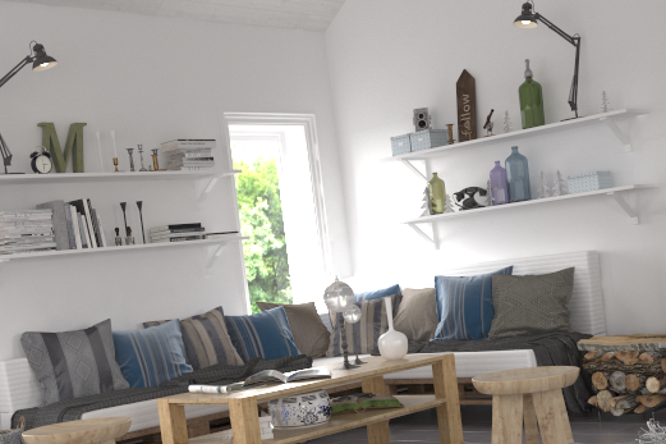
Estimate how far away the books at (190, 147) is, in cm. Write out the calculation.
Edges: (159, 146), (215, 145)
True size ≈ 34.0 cm
Apparent size = √((215 - 159)² + (146 - 145)²) = 56 px
Focal length ≈ 1130 px
Depth = focal length × true size / apparent size = 1130 × 34.0 / 56 = 686.1 cm
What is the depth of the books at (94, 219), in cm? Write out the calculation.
Edges: (89, 199), (99, 247)
True size ≈ 27.4 cm
Apparent size = √((99 - 89)² + (247 - 199)²) = 49 px
Depth = focal length × true size / apparent size = 1130 × 27.4 / 49 = 631.9 cm
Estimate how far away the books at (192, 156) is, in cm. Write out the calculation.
Edges: (169, 155), (214, 155)
True size ≈ 27.5 cm
Apparent size = 214 - 169 = 45 px
Depth = focal length × true size / apparent size = 1130 × 27.5 / 45 = 690.6 cm
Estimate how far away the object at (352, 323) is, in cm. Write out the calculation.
Edges: (351, 301), (357, 366)
True size ≈ 33.5 cm
Apparent size = √((357 - 351)² + (366 - 301)²) = 65 px
Depth = focal length × true size / apparent size = 1130 × 33.5 / 65 = 582.4 cm
